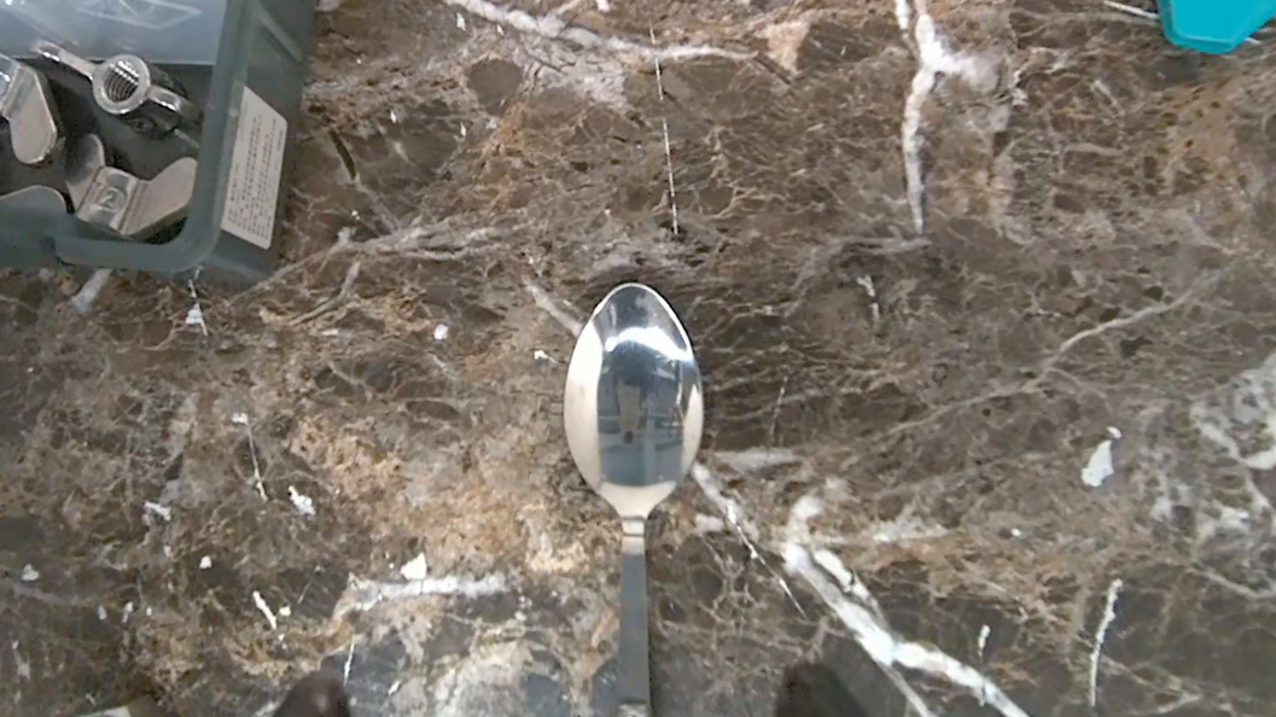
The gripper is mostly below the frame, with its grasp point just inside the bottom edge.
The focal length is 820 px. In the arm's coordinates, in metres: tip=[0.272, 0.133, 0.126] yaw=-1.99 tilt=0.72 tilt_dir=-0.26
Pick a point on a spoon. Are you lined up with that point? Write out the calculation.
Spoon: pixel (631, 398)
Going straight down, the gripper lands at: (623, 585)
Error right in the picture ≈ 0.004 m
Error up in the picture ≈ 0.041 m
Picture right, in the arm's axes = (cos(yaw), sin(yaw)) = (cos(-1.99), sin(-1.99)) = (-0.407, -0.913)
Picture up, in the arm's axes = (-sin(yaw), cos(yaw)) = (0.913, -0.407)
Move = error right × picture right + error up × picture up = 0.004 × (-0.407, -0.913) + 0.041 × (0.913, -0.407) = (0.036, -0.020) m
Goal = tip + move = (0.272, 0.133) + (0.036, -0.020) = (0.308, 0.113) m
Distance to move = √(0.036² + (-0.020)²) = 0.041 m
Lined up (within 0.02 m)? 0.041 ≥ 0.02, so no
